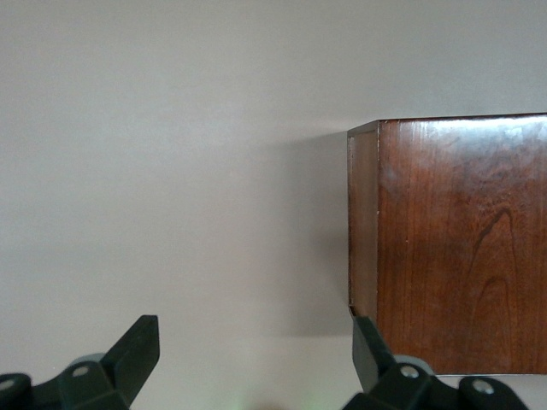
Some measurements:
Prompt: Checking: how far is the box near (x=461, y=239) from point (x=97, y=146) (mm)?
Response: 631

Prompt: Checking: how far is point (x=497, y=257) from point (x=277, y=109) (mm)?
Response: 413

Prompt: Checking: how far is point (x=332, y=164) from point (x=84, y=215) (mm)?
Response: 495

